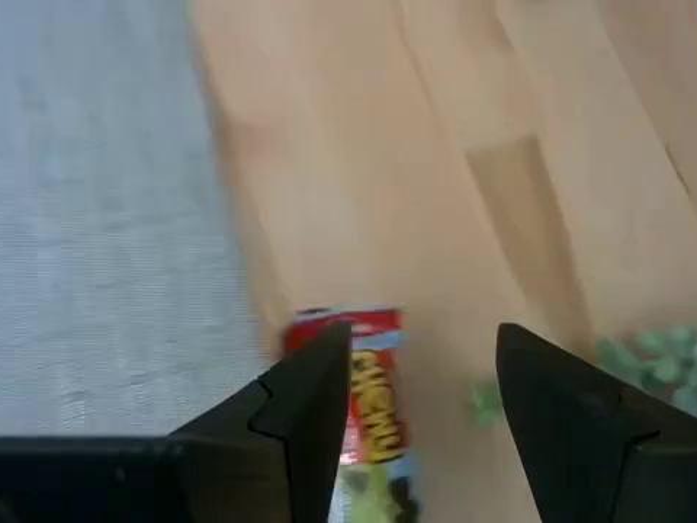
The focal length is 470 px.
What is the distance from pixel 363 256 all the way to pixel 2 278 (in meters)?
0.13

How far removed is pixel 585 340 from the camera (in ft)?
0.57

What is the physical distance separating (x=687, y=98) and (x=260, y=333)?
211mm

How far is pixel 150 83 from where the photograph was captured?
20.0cm

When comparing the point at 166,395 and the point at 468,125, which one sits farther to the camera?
the point at 468,125

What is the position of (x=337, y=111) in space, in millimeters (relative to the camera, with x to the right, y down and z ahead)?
(-4, -62, 197)

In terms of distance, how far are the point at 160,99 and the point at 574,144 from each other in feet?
0.57

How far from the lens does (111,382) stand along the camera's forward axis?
0.17 meters

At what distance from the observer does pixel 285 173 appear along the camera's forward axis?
19.0 cm

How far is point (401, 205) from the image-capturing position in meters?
0.19

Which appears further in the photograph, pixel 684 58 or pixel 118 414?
pixel 684 58

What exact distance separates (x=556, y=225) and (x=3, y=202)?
0.700 feet

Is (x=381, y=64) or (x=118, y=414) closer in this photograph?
(x=118, y=414)

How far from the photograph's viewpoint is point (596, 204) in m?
0.19

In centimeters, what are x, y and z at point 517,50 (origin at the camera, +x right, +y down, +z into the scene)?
(7.6, -9.4, 20.4)

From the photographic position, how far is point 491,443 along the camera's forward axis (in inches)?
6.49

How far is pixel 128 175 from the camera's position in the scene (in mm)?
190

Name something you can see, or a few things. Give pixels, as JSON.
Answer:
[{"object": "red-topped bar", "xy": [362, 404]}]
